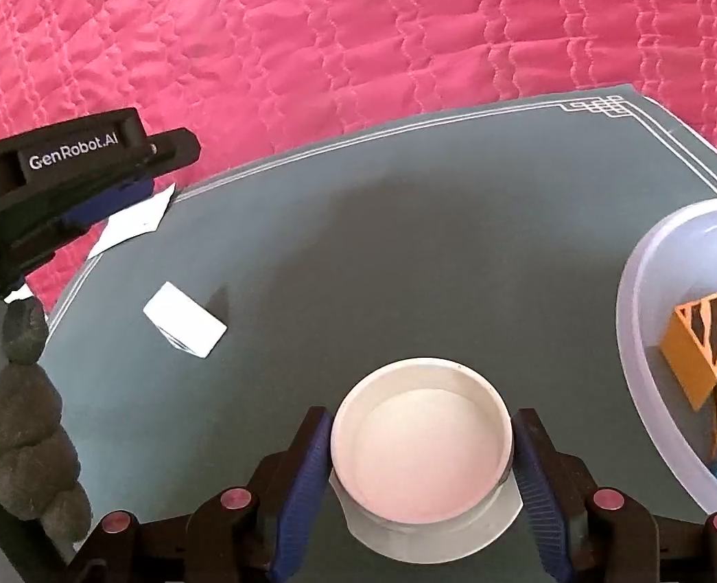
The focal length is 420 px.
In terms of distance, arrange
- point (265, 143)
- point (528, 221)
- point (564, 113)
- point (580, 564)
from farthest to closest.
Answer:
point (265, 143) > point (564, 113) > point (528, 221) > point (580, 564)

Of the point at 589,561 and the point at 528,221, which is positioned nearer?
the point at 589,561

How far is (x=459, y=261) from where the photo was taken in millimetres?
273

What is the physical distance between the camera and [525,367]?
198mm

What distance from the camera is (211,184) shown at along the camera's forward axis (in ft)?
1.800

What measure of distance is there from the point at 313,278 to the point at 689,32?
55.4 cm

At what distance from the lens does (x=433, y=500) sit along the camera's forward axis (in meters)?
0.101

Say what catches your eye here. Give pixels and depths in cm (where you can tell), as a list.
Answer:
- clear plastic bowl (659, 281)
- white round cup-like container (422, 445): 11.2 cm
- green mat (419, 253): 29.2 cm
- small white card box (186, 318): 30.6 cm

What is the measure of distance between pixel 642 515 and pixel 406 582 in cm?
11.6

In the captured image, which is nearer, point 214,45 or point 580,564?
point 580,564

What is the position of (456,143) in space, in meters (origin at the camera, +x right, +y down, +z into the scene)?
(0.097, -0.152, 0.406)

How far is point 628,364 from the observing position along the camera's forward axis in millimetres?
145

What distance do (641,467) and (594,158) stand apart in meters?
0.278

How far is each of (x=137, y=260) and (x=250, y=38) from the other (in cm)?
30.4

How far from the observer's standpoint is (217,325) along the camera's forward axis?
0.302 m

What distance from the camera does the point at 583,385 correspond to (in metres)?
0.178

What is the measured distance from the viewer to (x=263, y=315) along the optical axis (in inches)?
11.80

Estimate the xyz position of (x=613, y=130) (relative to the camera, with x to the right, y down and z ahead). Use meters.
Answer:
(0.249, -0.166, 0.346)
